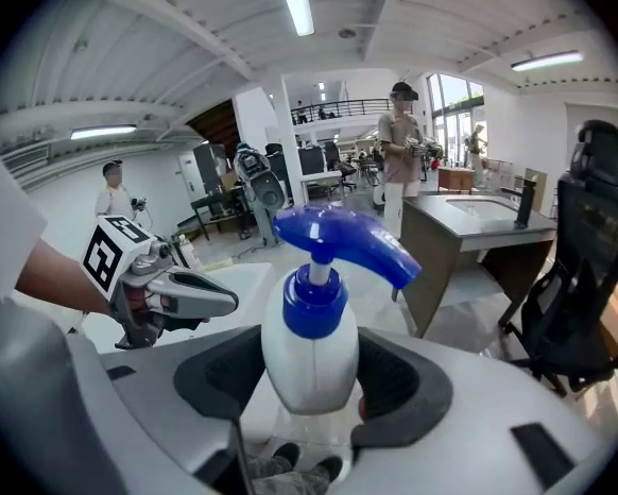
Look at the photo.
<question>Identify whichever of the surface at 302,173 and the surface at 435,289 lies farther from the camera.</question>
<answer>surface at 302,173</answer>
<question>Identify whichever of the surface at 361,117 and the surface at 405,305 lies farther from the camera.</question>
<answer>surface at 361,117</answer>
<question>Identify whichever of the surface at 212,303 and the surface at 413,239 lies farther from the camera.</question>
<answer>surface at 413,239</answer>
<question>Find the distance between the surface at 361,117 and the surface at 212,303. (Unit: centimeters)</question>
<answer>889.1</answer>
